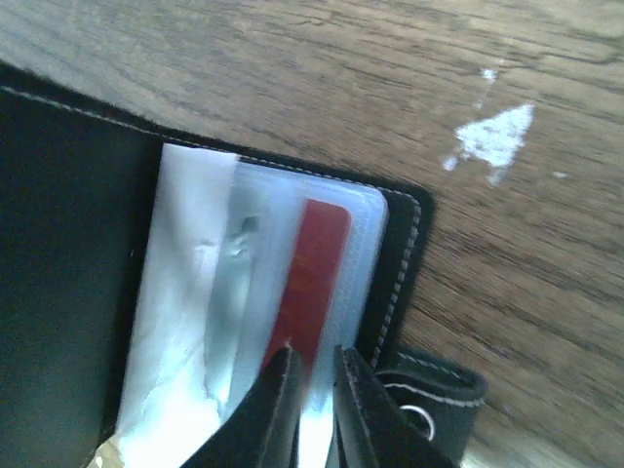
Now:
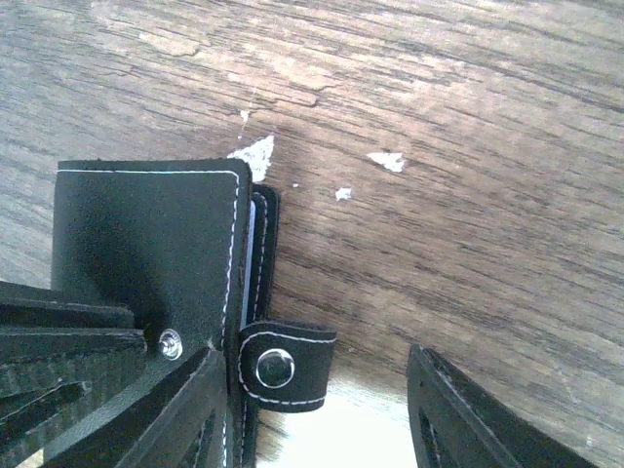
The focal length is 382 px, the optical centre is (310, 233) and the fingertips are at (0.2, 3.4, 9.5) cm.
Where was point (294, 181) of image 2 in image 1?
[559, 170]
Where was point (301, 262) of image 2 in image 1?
[555, 280]
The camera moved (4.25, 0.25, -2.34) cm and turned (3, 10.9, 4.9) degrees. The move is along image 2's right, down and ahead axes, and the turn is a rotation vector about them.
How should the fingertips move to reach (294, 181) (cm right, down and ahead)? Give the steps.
Same point in image 1: (559, 170)
Lens distortion: small
With the camera's turn undone = (559, 170) rotated by (-3, -10.9, -4.9) degrees = (460, 179)
Parallax in x = 460 - 294 = 166 px
Pixels from centre = 460 - 310 = 150 px
Depth = (focal length * move right - pixels from centre * move ahead) / parallax = (382 * 4.25 - 150 * (-2.34)) / 166 = (1623.5 - (-351)) / 166 = 1974.5 / 166 = 11.9 cm
Right of the camera = (x - centre x) * depth / focal length = (294 - 310) * 11.9 / 382 = -0.5 cm
Down from the camera = (y - centre y) * depth / focal length = (181 - 233) * 11.9 / 382 = -1.6 cm
From the fingertips = (right, down, depth) - fingertips = (-0.5, -1.6, 11.9) - (0.2, 3.4, 9.5) = (-0.7, -5.0, 2.4) cm
Would closing now pinch that exact spot? no
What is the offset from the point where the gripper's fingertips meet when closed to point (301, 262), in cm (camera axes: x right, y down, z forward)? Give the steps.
Same point in image 1: (555, 280)
Lens distortion: small
With the camera's turn undone = (555, 280) rotated by (-3, -10.9, -4.9) degrees = (467, 279)
Parallax in x = 467 - 301 = 166 px
Pixels from centre = 467 - 310 = 157 px
Depth = (focal length * move right - pixels from centre * move ahead) / parallax = (382 * 4.25 - 157 * (-2.34)) / 166 = (1623.5 - (-367.38)) / 166 = 1990.88 / 166 = 12.0 cm
Right of the camera = (x - centre x) * depth / focal length = (301 - 310) * 12.0 / 382 = -0.3 cm
Down from the camera = (y - centre y) * depth / focal length = (262 - 233) * 12.0 / 382 = 0.9 cm
From the fingertips = (right, down, depth) - fingertips = (-0.3, 0.9, 12.0) - (0.2, 3.4, 9.5) = (-0.5, -2.5, 2.5) cm
Would closing now pinch that exact spot? no
